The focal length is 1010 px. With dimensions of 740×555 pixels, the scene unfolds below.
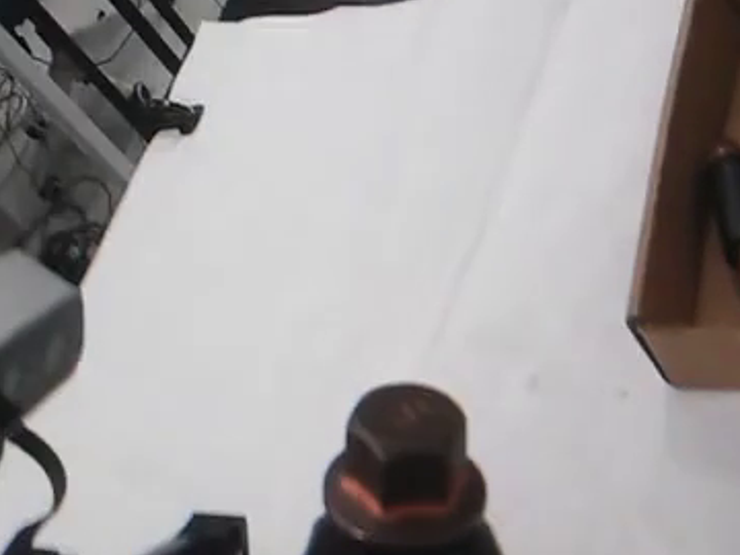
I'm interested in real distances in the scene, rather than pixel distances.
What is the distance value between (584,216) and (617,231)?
0.74 inches

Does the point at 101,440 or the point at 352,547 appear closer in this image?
the point at 352,547

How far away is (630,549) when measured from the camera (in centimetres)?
33.7

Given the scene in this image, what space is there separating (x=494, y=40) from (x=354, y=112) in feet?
0.296

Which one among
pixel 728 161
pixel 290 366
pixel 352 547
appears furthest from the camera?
pixel 290 366

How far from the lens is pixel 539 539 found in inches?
14.27

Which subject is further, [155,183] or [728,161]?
[155,183]

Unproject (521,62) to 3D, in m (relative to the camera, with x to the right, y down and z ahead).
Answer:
(0.076, -0.107, 0.506)

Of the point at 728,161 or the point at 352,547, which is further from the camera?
the point at 728,161

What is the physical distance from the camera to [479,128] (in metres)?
0.496

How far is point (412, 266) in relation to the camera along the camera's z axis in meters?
0.478

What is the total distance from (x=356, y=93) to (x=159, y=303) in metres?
0.168

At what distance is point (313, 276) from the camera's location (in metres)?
0.524

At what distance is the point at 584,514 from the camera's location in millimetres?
354

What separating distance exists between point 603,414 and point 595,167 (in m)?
0.118

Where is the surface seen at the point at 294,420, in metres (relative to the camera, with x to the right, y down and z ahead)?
(-0.036, 0.068, 0.485)

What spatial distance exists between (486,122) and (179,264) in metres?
0.213

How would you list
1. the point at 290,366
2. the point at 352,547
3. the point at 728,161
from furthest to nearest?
the point at 290,366, the point at 728,161, the point at 352,547

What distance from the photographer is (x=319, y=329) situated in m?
0.502

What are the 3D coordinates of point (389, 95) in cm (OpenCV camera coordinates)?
(1.1, -9.9, 55.4)

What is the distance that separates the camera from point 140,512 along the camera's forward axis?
1.726 ft

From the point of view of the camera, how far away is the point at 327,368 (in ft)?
1.595

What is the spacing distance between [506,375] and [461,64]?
19.7 cm
